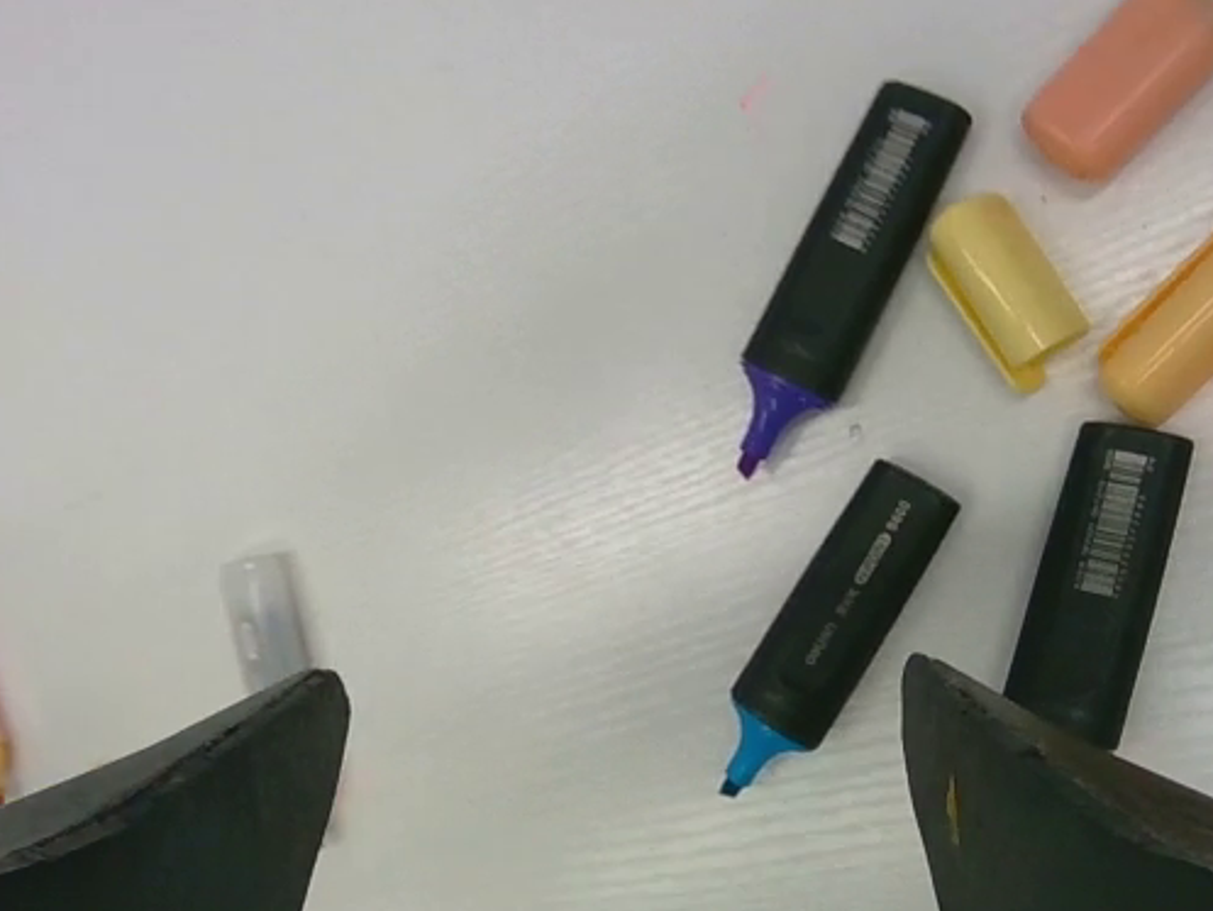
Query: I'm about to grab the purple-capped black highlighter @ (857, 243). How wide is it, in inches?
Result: Close to 1.0 inches.
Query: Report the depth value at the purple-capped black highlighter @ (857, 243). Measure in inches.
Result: Approximately 9.0 inches.
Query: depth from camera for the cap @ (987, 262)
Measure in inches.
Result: It's roughly 8.4 inches from the lens.
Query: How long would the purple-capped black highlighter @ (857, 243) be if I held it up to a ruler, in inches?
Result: Roughly 3.9 inches at its longest.
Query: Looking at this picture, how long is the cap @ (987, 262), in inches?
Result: 1.6 inches or so.
